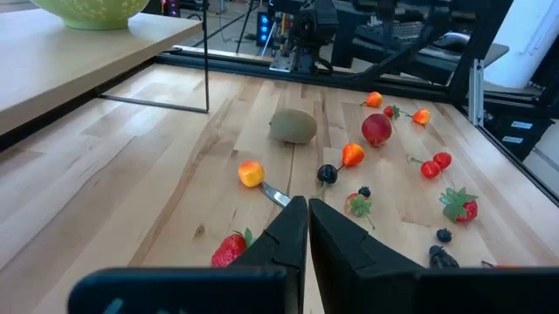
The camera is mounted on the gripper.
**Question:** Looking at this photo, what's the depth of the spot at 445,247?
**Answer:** 0.298m

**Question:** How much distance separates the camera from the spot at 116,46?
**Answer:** 0.266m

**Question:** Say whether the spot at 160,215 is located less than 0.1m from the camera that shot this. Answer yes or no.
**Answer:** no

